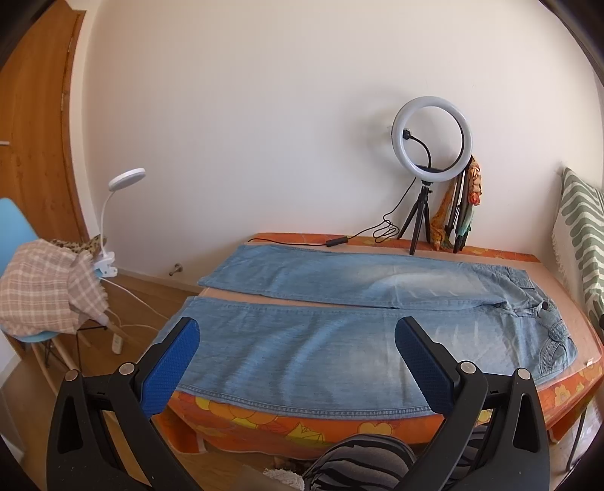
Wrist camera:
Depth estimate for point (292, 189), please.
30.1 inches
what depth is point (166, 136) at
30.0 inches
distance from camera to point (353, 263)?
24.2 inches
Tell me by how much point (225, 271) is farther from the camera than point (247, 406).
13.4 inches
